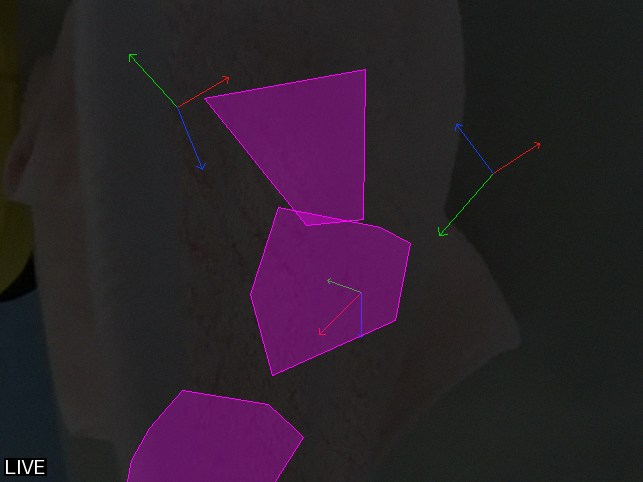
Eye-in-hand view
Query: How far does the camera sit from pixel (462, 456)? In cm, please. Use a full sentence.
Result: The estimated depth of pixel (462, 456) from the camera is 48.2 cm.
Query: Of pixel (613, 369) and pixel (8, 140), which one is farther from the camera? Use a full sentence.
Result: Between pixel (8, 140) and pixel (613, 369), the object deeper in the scene is pixel (8, 140).
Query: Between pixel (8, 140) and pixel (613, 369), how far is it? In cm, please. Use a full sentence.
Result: Pixel (613, 369) and pixel (8, 140) sit about 51.4 cm from each other.
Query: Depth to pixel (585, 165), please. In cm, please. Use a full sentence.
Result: The camera is separated from pixel (585, 165) by 44.0 cm.
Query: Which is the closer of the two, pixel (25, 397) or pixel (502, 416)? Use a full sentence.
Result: Weighing pixel (25, 397) against pixel (502, 416) for camera distance, the nearer is pixel (502, 416).
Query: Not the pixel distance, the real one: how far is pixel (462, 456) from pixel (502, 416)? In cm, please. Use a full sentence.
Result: A straight line from pixel (462, 456) to pixel (502, 416) would be 4.3 cm long.
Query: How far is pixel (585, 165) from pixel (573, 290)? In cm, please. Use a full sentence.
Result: The 3D distance between pixel (585, 165) and pixel (573, 290) comes to 8.6 cm.
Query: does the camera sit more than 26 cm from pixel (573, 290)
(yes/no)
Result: yes
